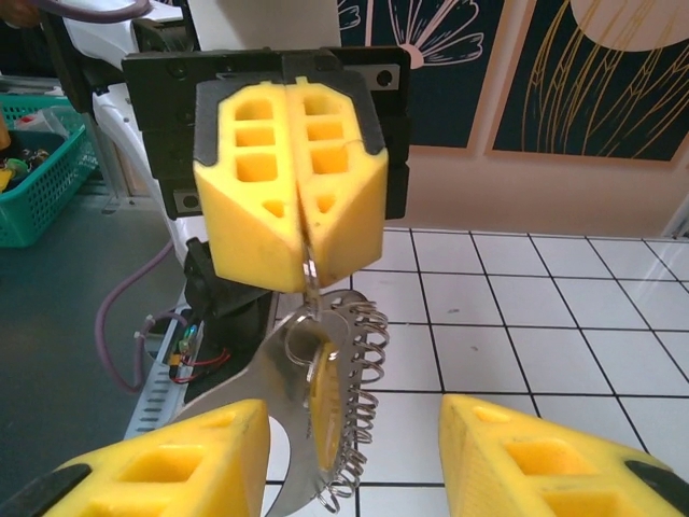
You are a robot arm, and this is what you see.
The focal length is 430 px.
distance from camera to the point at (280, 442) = 41.9 cm.
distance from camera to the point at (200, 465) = 6.4 cm.
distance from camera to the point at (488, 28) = 58.2 cm.
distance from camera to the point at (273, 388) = 11.6 cm.
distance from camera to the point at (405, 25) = 57.7 cm.
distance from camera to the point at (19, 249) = 60.9 cm.
